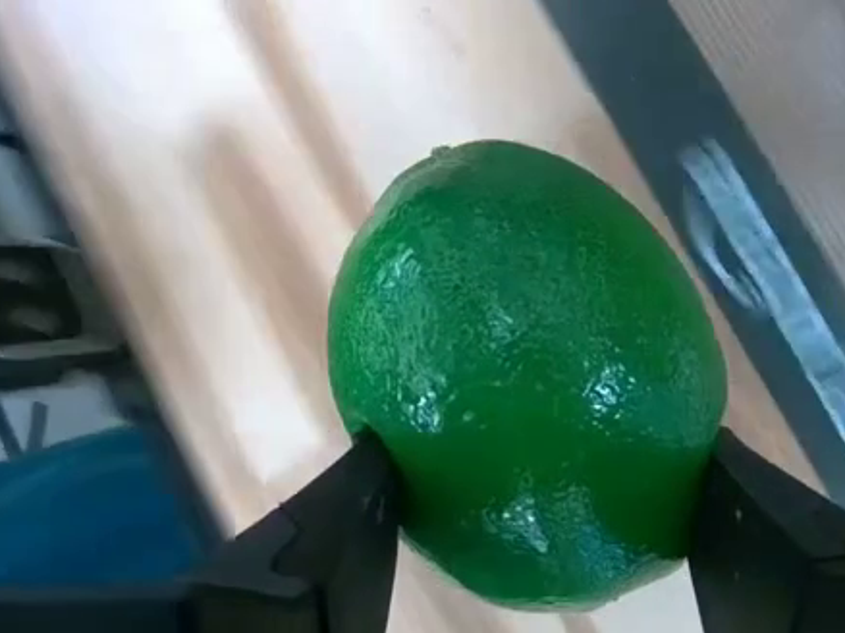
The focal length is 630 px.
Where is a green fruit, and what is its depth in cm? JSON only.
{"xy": [525, 356], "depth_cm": 8.9}
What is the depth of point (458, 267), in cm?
9.3
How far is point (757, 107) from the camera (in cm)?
13.9
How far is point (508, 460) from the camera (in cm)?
9.1
